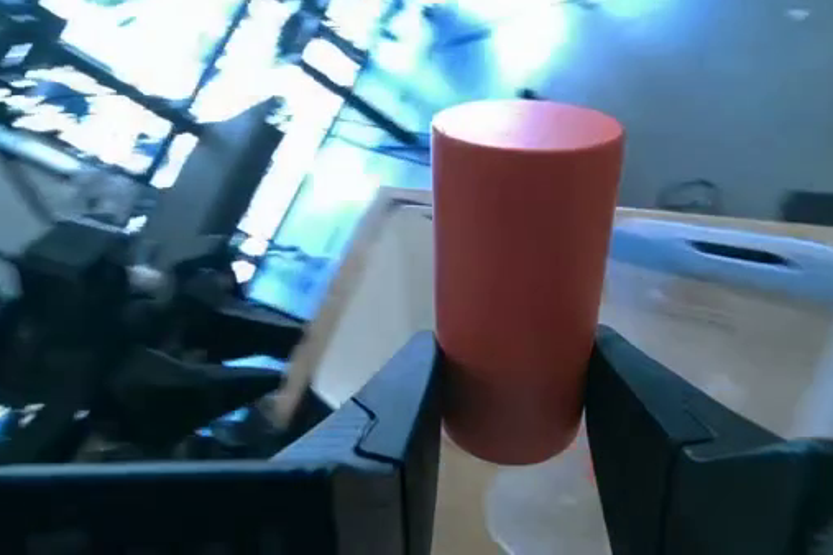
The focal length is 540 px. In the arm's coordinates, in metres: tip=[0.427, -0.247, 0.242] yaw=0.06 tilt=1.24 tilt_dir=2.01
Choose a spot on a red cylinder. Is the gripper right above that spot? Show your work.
Red cylinder: at (526, 276)
Where the gripper would land: (507, 352)
Offset right in the picture ≈ 0.024 m
Offset up in the picture ≈ -0.006 m, ignoring height (the point only appears above the landing spot because of the viewpoint)
Picture right, in the arm's axes = (cos(yaw), sin(yaw)) = (cos(0.06), sin(0.06)) = (0.998, 0.060)
Picture up, in the arm's axes = (-sin(yaw), cos(yaw)) = (-0.060, 0.998)
Move = offset right × picture right + offset up × picture up = 0.024 × (0.998, 0.060) + (-0.006) × (-0.060, 0.998) = (0.024, -0.005) m
New position = tip + move = (0.427, -0.247) + (0.024, -0.005) = (0.451, -0.252) m
Length of the move = √(0.024² + (-0.005)²) = 0.025 m
Lined up (within 0.02 m)? 0.025 ≥ 0.02, so no
